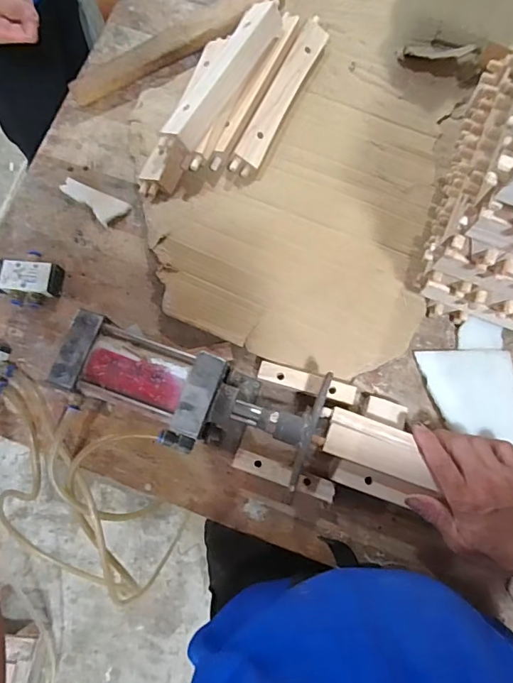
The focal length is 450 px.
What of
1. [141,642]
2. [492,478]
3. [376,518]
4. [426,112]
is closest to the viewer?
[492,478]

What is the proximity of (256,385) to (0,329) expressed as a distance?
1.175 feet

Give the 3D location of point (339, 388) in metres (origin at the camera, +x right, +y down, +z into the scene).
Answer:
(0.104, 0.059, 0.566)

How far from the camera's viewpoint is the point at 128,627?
1.277 m

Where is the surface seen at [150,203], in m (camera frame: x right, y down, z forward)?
(-0.150, -0.195, 0.640)

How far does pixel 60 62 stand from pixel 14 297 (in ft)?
1.561

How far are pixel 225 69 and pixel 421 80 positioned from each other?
0.302m

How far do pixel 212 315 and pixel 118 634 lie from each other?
3.752 ft

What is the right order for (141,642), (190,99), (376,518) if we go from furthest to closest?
(141,642)
(190,99)
(376,518)

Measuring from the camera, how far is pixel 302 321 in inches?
23.72

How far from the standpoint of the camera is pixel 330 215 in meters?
0.634

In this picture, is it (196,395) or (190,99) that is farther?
(190,99)

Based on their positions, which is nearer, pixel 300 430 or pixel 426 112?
pixel 300 430

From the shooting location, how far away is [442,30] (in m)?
0.725

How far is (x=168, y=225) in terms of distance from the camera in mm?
626

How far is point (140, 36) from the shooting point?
72.6 centimetres

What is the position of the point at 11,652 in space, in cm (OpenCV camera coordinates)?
(-64.0, 81.0, 118.1)

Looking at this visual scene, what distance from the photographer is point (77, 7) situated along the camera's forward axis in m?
0.907

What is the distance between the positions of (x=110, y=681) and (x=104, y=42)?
1.525 meters

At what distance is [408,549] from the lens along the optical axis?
0.547 m

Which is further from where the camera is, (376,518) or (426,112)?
(426,112)

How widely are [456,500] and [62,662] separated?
131.9cm

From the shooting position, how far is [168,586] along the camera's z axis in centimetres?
128.0
